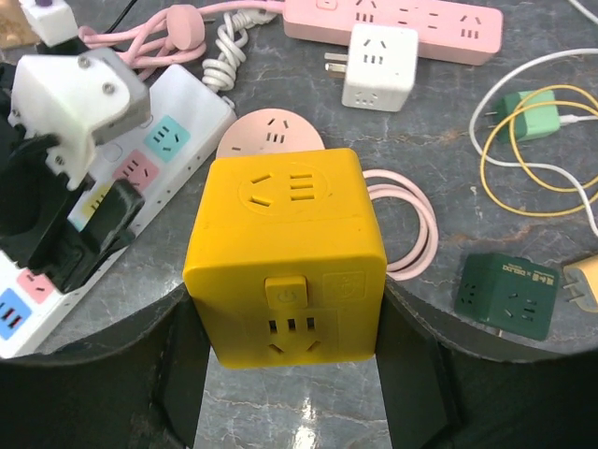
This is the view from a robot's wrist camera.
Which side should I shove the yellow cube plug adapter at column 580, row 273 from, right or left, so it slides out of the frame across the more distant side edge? right
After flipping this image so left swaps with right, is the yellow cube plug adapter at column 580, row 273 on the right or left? left
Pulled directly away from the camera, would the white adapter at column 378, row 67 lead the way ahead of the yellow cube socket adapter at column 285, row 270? yes
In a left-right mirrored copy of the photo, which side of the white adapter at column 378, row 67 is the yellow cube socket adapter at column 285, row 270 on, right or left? right
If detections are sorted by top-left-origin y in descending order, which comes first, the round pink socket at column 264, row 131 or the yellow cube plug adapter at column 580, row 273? the yellow cube plug adapter
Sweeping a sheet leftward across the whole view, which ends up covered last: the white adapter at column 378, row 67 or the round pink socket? the round pink socket
